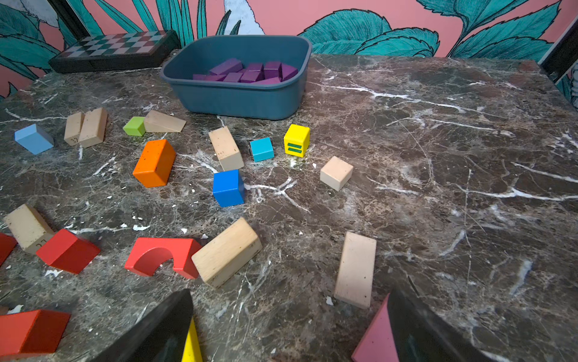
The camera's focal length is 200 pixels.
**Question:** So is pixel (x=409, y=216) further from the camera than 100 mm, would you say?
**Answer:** Yes.

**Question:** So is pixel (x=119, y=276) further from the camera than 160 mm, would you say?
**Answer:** Yes.

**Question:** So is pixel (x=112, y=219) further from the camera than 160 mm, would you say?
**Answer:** Yes.

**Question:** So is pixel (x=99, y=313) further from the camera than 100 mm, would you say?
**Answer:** Yes.

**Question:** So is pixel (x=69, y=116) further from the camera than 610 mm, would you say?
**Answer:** No.

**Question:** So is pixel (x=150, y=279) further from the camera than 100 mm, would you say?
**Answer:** Yes.

